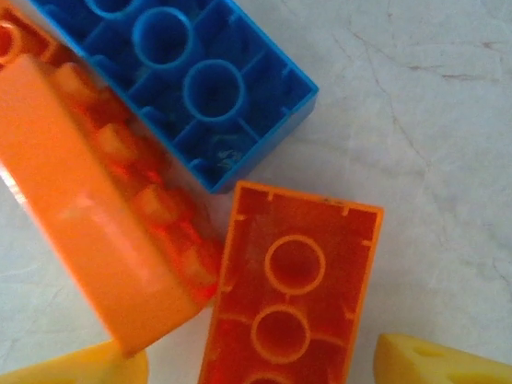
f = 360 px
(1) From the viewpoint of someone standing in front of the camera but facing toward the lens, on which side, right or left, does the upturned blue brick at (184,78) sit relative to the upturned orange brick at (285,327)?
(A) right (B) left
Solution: A
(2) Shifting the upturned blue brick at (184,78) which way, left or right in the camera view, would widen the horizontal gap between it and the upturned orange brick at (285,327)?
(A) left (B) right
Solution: A
